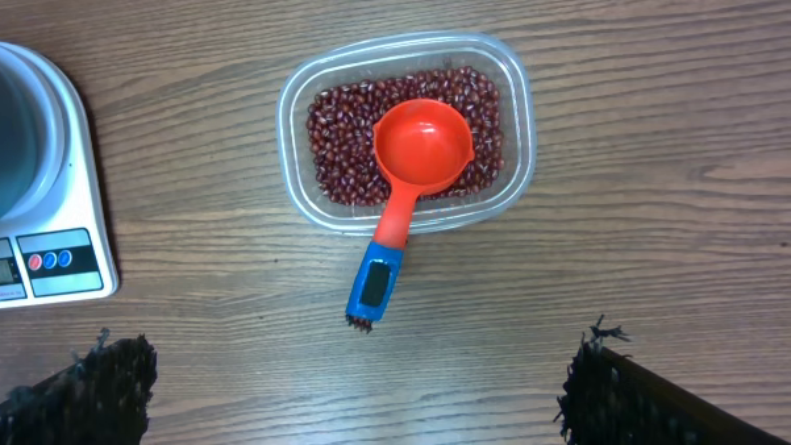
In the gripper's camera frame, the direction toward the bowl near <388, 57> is up.
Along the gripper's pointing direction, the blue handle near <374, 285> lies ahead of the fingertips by 142 mm.
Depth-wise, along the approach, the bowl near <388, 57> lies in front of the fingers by 211 mm.
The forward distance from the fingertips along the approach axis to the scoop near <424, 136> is 208 mm.
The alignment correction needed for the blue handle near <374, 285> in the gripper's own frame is 4 mm to the right and 78 mm down.
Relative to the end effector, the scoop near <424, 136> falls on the right.
